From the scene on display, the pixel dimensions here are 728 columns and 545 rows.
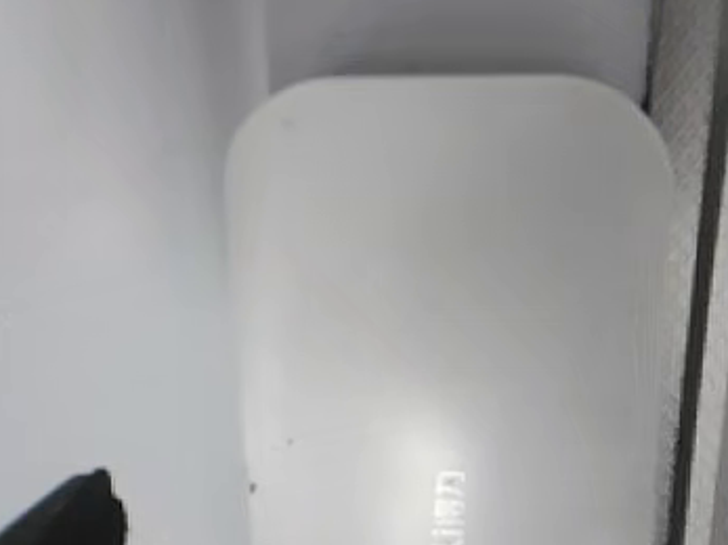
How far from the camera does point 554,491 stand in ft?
0.542

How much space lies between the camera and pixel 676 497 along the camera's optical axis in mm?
192

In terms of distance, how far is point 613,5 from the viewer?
0.159 meters

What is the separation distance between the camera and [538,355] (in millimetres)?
158

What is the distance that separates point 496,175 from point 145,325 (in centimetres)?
7.3

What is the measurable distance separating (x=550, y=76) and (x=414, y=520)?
0.250 ft

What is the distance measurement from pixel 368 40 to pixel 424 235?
0.110ft

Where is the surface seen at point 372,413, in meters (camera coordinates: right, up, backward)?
(0.001, -0.023, -0.165)

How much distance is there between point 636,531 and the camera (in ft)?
0.543

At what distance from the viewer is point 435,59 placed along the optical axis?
16.5cm

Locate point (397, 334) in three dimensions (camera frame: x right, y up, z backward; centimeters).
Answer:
(0.5, -1.0, -16.0)

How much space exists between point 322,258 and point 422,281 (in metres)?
0.016

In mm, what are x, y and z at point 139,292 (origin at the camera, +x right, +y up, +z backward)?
(-40, -4, -186)

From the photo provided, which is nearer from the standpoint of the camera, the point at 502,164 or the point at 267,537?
the point at 502,164

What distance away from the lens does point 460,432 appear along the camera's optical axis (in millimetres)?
164

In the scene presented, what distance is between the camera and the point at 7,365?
19.5cm

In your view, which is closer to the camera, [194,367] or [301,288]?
[301,288]

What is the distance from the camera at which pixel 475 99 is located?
148mm

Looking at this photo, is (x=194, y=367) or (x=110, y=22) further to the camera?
(x=194, y=367)

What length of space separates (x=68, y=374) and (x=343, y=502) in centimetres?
5.9
